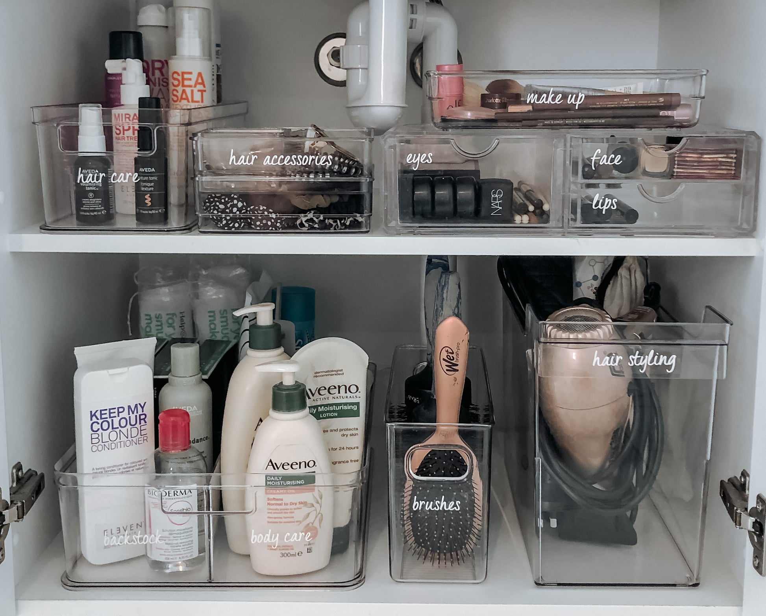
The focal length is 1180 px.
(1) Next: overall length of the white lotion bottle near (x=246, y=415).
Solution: around 22.4 centimetres
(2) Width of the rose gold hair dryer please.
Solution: around 7.6 centimetres
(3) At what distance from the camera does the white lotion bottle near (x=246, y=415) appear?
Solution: around 104.9 centimetres
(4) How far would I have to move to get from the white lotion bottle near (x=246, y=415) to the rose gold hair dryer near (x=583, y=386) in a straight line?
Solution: around 29.8 centimetres
